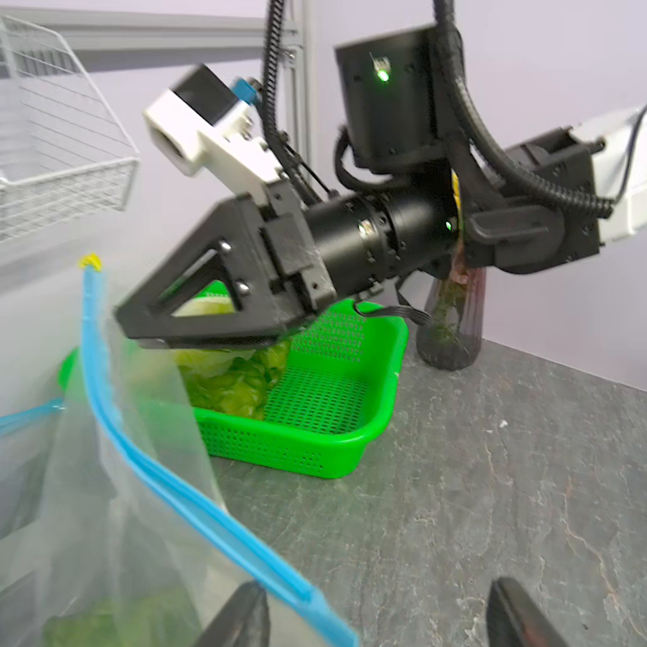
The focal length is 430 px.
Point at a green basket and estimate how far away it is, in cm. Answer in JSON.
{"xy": [327, 413], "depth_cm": 57.3}
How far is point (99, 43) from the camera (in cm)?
44.0
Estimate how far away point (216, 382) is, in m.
0.474
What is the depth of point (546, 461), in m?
0.535
